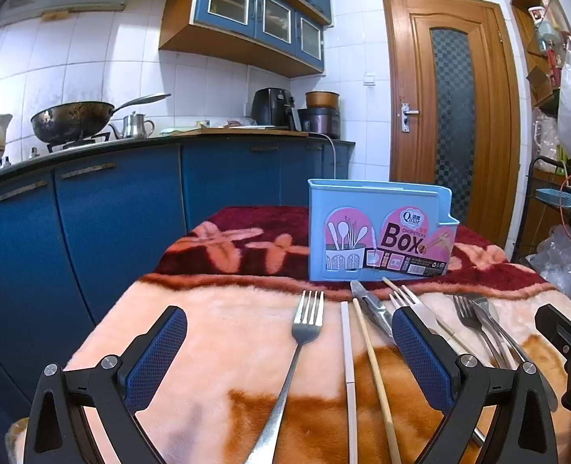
Please report the distance between the lens and the spot at pixel [471, 171].
(A) 112 centimetres
(B) 73 centimetres
(A)
Compute the depth of the spot at pixel [194, 111] in camera coordinates.
(A) 183 centimetres
(B) 114 centimetres
(B)
Between the spot at pixel [208, 354] and the spot at pixel [496, 201], which is at greater depth?
(A) the spot at pixel [496, 201]
(B) the spot at pixel [208, 354]
(A)
Estimate the depth separation of the spot at pixel [252, 89] relative to the spot at pixel [341, 408].
(A) 58 centimetres
(B) 87 centimetres
(C) 129 centimetres
(C)
Tell me how far into the scene the spot at pixel [391, 39] sits, measured from the camera.
(A) 111 centimetres
(B) 66 centimetres
(C) 39 centimetres
(A)
